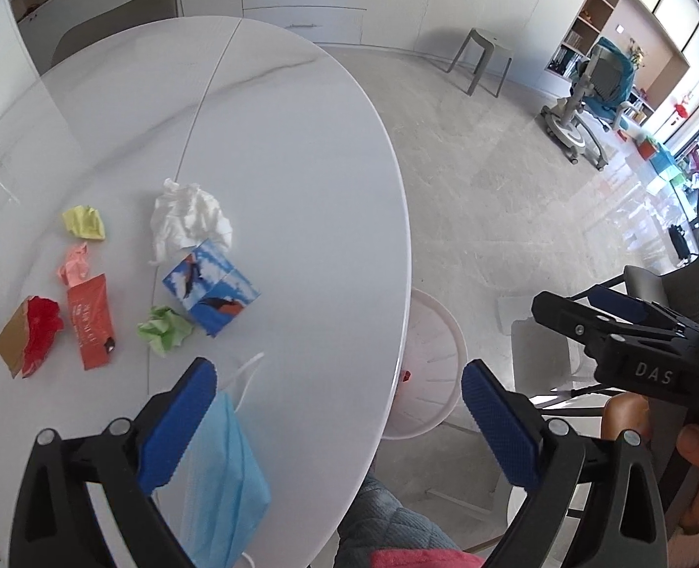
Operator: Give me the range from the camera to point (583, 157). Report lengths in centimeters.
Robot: 166.5 cm
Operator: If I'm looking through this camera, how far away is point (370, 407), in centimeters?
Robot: 22.7 cm
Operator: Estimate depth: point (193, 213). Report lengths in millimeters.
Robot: 235 mm
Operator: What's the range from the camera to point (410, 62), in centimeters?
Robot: 166.8 cm
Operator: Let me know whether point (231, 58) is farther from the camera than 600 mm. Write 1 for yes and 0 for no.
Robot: 0
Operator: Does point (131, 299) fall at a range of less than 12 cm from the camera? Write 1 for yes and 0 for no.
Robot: 0
